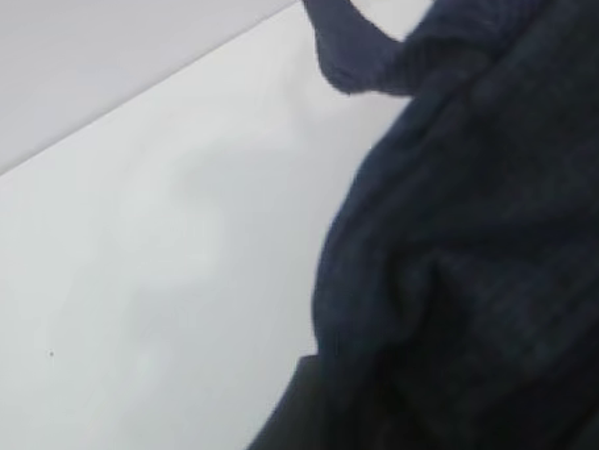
- distance camera to the surface at (202, 196): 31.9 cm
- the surface at (11, 212) depth (from camera): 36.6 cm
- real distance the surface at (263, 304) to the surface at (83, 328): 9.5 cm
- range to the surface at (386, 13): 32.0 cm
- the surface at (48, 186) vs the surface at (83, 328) closest: the surface at (83, 328)
- lens-to-surface at (113, 223) distance: 33.6 cm
- sensor-to-surface at (263, 304) distance: 27.7 cm
